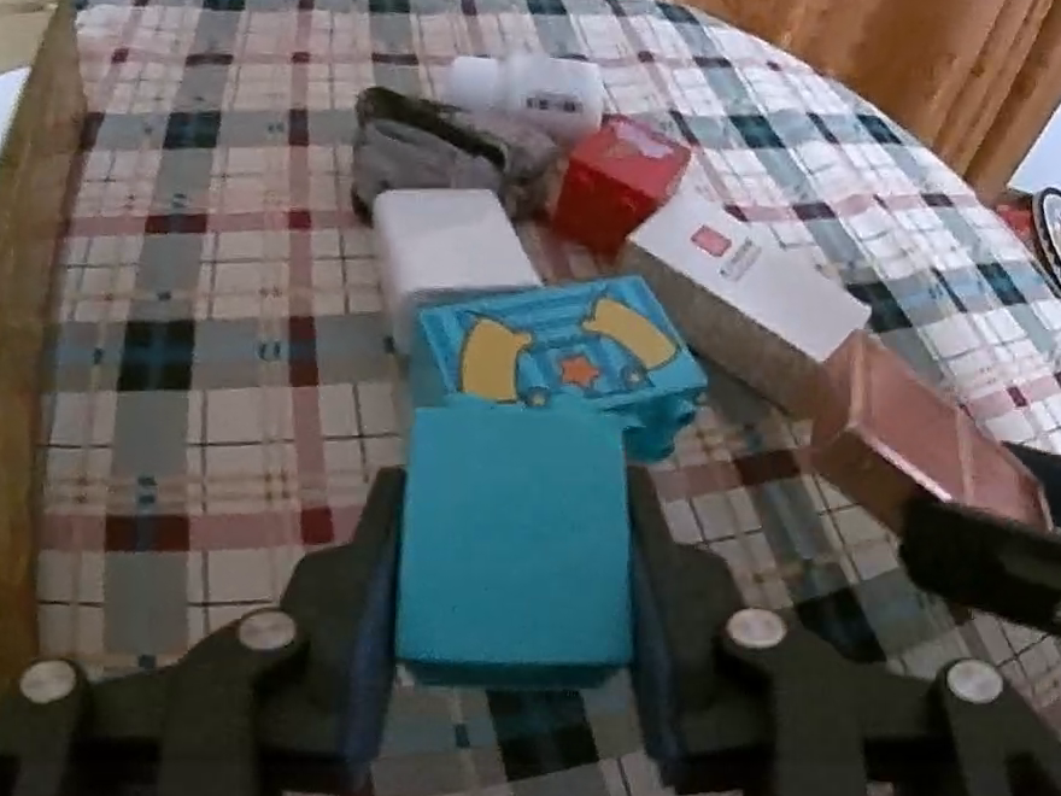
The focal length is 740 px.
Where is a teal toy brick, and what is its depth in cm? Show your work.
Pixel: (514, 561)
Edges: (400, 545), (628, 545)
Apparent span = 628 - 400 = 228 px
Real span ~ 3.1 cm
Distance from the camera = focal length * real span / apparent span = 740 * 3.1 / 228 = 10.1 cm
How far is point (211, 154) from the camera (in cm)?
24.6
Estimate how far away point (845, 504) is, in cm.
19.3
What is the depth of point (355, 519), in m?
0.167
